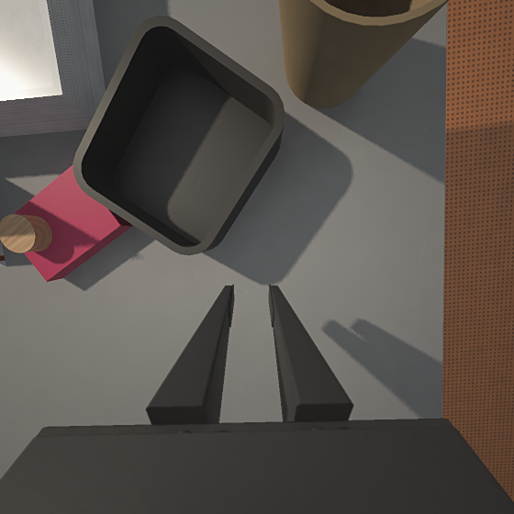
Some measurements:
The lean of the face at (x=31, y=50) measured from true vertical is 90 deg.
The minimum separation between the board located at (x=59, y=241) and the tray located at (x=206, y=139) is 0.2in.
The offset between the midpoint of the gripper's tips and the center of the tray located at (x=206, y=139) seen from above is 4.4in.
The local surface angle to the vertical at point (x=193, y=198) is 90 deg.
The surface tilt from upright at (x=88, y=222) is 90 deg.
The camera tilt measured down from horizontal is 82 deg.
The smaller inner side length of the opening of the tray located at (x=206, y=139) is 3.9in.
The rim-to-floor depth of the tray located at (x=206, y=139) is 1.2in.
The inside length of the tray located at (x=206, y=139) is 4.5in.
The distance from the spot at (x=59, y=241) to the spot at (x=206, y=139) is 5.9in.
